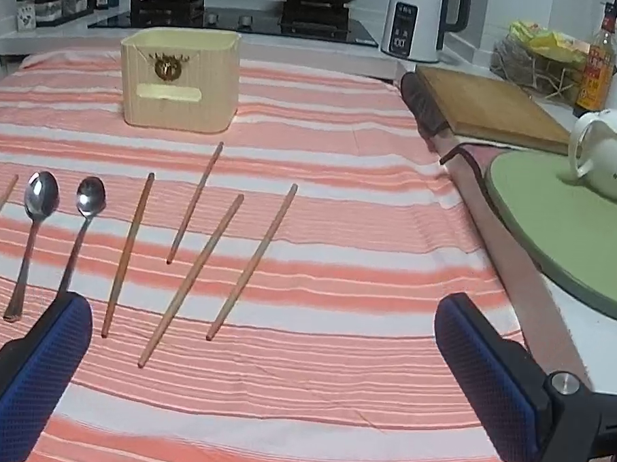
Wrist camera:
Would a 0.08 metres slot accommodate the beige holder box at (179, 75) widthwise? no
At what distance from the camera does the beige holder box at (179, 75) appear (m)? 0.56 metres
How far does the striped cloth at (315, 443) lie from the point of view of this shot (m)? 0.21 metres
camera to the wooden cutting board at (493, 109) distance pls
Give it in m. 0.56 metres
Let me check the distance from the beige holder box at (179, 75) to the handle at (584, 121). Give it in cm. 51 centimetres
